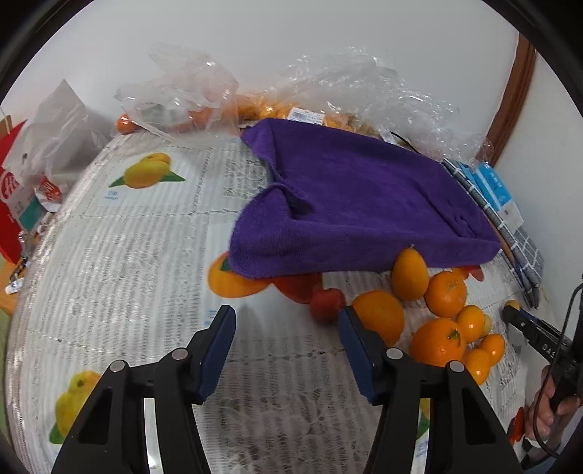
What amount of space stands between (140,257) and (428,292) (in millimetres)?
233

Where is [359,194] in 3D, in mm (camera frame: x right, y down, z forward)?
(80, -67, 238)

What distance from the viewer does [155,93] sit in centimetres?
17.4

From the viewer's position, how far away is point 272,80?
12.81 inches

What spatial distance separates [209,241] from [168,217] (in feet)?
0.157

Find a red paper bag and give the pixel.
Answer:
[15, 204]

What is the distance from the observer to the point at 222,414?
95 millimetres

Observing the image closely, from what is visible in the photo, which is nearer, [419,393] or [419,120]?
[419,393]

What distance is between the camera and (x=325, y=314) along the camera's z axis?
135 mm

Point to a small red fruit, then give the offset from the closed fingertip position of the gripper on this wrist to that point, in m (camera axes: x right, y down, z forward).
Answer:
(327, 305), offset (0.024, -0.003, 0.004)

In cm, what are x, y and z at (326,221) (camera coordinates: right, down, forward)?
(3.4, -2.8, 19.6)

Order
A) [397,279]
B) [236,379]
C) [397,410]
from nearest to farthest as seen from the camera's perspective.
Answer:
[397,410] → [236,379] → [397,279]

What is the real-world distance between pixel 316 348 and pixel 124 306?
0.130 m

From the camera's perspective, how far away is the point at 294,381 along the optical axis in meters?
0.115

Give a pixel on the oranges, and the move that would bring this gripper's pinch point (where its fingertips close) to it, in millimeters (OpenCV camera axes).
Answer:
[437,321], offset (104, 12, -6)

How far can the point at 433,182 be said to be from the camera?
307 mm

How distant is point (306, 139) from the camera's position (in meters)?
0.273

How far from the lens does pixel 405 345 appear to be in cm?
14.1

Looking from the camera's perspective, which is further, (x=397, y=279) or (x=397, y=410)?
(x=397, y=279)

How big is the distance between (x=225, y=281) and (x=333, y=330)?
8.0cm
